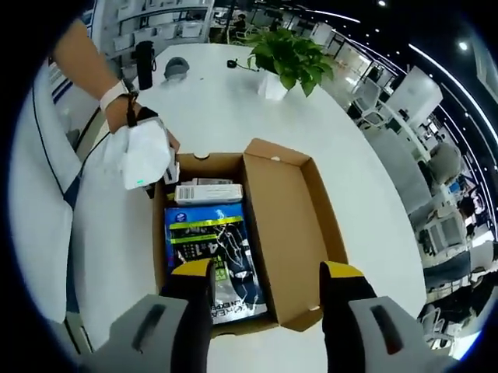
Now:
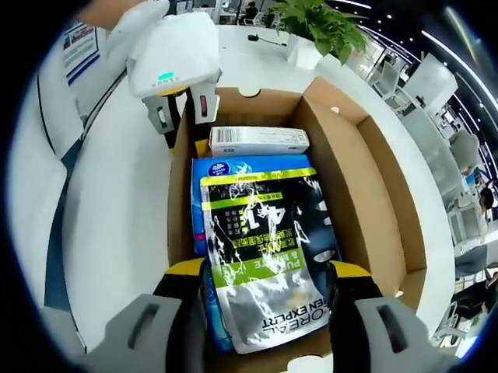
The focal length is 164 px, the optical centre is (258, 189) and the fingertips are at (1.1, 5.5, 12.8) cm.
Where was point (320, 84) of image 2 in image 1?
[257, 142]
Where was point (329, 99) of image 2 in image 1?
[268, 152]
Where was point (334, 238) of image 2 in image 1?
[252, 263]
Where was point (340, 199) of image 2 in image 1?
[256, 239]
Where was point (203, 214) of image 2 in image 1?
[171, 246]
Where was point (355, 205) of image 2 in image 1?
[264, 244]
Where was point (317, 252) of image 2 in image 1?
[238, 271]
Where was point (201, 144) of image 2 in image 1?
[171, 196]
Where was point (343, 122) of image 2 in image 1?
[284, 168]
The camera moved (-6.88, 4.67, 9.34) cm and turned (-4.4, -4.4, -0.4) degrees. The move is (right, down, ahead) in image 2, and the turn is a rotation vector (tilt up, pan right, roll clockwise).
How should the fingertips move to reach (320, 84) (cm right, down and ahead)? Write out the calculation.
Match in image 1: (257, 142)
Lens distortion: too large to triangulate
Depth ~ 18.9 cm
Right of the camera ~ 8.8 cm
Down from the camera ~ -15.1 cm
From the fingertips = (right, down, depth) - fingertips = (8.8, -15.1, 18.9) - (1.1, 5.5, 12.8) = (7.7, -20.6, 6.1) cm
Between the fingers? no
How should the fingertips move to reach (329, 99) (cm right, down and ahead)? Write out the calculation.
Match in image 1: (268, 152)
Lens distortion: too large to triangulate
Depth ~ 21.5 cm
Right of the camera ~ 11.2 cm
Down from the camera ~ -14.2 cm
From the fingertips = (right, down, depth) - fingertips = (11.2, -14.2, 21.5) - (1.1, 5.5, 12.8) = (10.1, -19.7, 8.7) cm
Between the fingers? no
